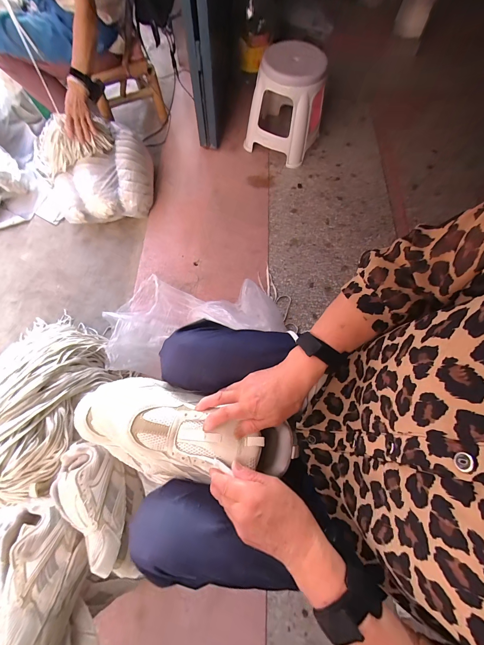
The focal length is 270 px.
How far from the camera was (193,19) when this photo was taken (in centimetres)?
88.3

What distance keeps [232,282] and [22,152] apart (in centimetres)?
128.6

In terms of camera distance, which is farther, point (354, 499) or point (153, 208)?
point (153, 208)

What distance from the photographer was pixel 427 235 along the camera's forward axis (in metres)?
0.277

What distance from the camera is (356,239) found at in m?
1.125

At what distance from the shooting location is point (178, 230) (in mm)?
1098

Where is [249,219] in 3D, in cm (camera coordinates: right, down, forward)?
(3.0, -43.3, 111.4)

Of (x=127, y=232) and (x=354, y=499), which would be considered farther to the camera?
(x=127, y=232)

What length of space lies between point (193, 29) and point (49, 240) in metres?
0.945

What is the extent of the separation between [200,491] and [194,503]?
2.2cm

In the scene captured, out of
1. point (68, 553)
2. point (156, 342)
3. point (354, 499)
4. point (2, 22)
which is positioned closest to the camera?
point (354, 499)

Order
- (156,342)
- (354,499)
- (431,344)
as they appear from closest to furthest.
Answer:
(431,344), (354,499), (156,342)

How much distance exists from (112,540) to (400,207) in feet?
4.997

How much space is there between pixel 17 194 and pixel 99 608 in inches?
57.42

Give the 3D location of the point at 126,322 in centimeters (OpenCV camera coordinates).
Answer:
(-36.1, 0.1, 83.3)

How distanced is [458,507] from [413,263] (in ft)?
0.697

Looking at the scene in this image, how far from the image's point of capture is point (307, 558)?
253 millimetres

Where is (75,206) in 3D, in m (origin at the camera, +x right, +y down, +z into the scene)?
(-0.646, -0.448, 1.027)

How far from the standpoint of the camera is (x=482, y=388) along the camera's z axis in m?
0.176

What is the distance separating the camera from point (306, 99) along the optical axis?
113.9 cm

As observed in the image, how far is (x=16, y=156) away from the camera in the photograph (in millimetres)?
1310

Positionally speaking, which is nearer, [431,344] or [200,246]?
[431,344]

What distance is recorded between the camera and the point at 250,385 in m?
0.348
